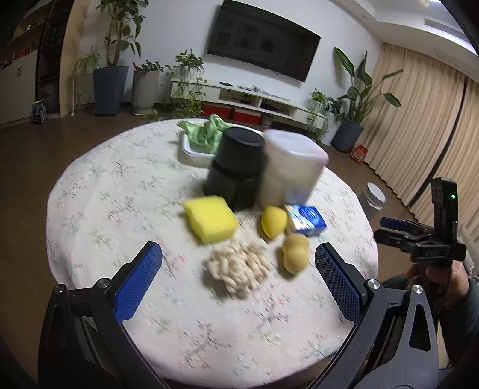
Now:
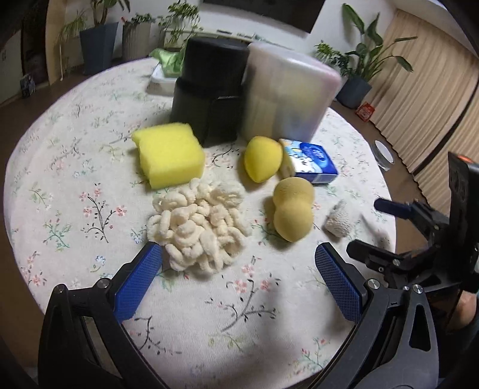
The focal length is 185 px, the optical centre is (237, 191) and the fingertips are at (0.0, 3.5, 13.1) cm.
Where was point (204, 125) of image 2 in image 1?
[232, 198]
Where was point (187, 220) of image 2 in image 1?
[238, 263]
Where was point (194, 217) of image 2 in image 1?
[240, 261]
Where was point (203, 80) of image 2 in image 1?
[233, 167]
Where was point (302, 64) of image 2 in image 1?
[301, 154]
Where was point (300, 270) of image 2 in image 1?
[301, 292]
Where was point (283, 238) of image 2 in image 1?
[289, 272]
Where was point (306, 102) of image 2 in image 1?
[303, 180]
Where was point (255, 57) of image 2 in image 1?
[268, 149]
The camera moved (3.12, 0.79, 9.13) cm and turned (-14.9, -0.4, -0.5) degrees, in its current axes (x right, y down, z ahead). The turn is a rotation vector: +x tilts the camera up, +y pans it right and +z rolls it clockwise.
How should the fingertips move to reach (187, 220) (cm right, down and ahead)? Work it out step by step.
In image 1: (238, 263)
Lens distortion: small
Without the rotation = (238, 263) rotated by (14.9, 0.4, 0.5) degrees = (239, 212)
Parallax in x = 239 − 187 = 52 px
Pixels from centre = 239 − 237 = 2 px
Depth = (focal length × move right − pixels from centre × move ahead) ÷ parallax = (185 × 3.12 − 2 × 9.13) ÷ 52 = (577.2 − 18.26) ÷ 52 = 558.94 ÷ 52 = 10.7 cm
Right of the camera = (x − centre x) × depth ÷ focal length = (187 − 237) × 10.7 ÷ 185 = -2.9 cm
Down from the camera = (y − centre y) × depth ÷ focal length = (220 − 191) × 10.7 ÷ 185 = 1.7 cm
Offset = (right, down, depth) − fingertips = (-2.9, 1.7, 10.7) − (0.0, 3.5, 13.1) = (-2.9, -1.8, -2.4) cm
If I closed now, would that point be between the fingertips? no
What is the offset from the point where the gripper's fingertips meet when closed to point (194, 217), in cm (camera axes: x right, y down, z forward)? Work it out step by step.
In image 1: (240, 261)
Lens distortion: small
Without the rotation = (240, 261) rotated by (14.9, 0.4, 0.5) degrees = (241, 210)
Parallax in x = 241 − 194 = 47 px
Pixels from centre = 241 − 237 = 4 px
Depth = (focal length × move right − pixels from centre × move ahead) ÷ parallax = (185 × 3.12 − 4 × 9.13) ÷ 47 = (577.2 − 36.52) ÷ 47 = 540.68 ÷ 47 = 11.5 cm
Right of the camera ≈ -2.8 cm
Down from the camera ≈ 1.7 cm
Offset = (right, down, depth) − fingertips = (-2.8, 1.7, 11.5) − (0.0, 3.5, 13.1) = (-2.8, -1.8, -1.6) cm
If I closed now, would that point be between the fingertips? no
